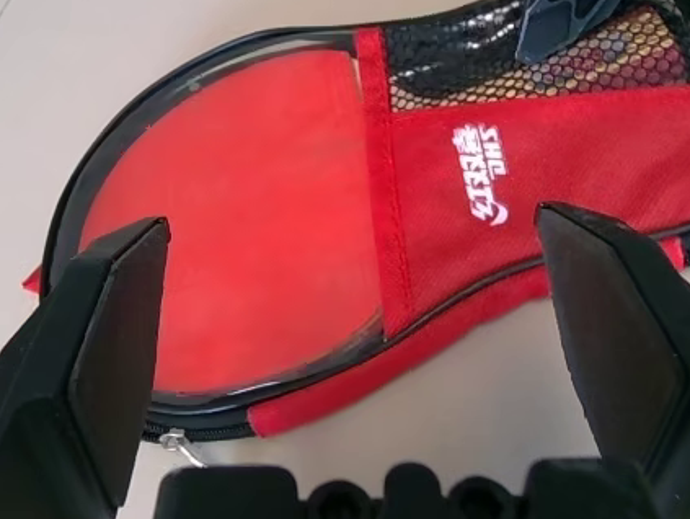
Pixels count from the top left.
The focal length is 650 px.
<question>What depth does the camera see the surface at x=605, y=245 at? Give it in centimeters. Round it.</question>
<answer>Close to 10 cm.</answer>
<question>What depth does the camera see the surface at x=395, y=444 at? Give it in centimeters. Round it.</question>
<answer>Close to 21 cm.</answer>
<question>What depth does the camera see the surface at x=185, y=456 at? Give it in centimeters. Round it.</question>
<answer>Close to 24 cm.</answer>
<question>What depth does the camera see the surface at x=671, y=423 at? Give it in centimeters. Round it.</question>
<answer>Close to 8 cm.</answer>
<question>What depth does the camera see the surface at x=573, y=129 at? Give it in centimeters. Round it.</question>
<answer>Close to 22 cm.</answer>
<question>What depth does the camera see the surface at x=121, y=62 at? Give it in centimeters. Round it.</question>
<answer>Close to 35 cm.</answer>
